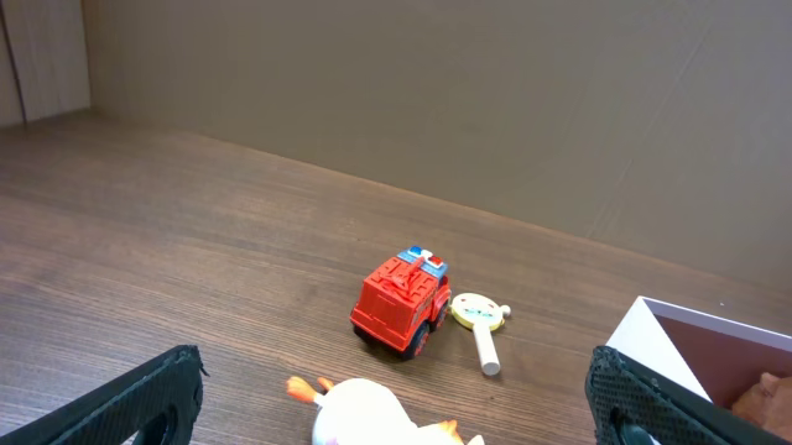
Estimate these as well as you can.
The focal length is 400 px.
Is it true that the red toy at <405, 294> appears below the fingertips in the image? no
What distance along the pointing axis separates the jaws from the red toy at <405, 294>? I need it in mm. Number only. 174
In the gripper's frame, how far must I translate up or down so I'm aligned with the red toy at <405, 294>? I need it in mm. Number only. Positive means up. -106
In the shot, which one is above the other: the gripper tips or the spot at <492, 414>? the gripper tips
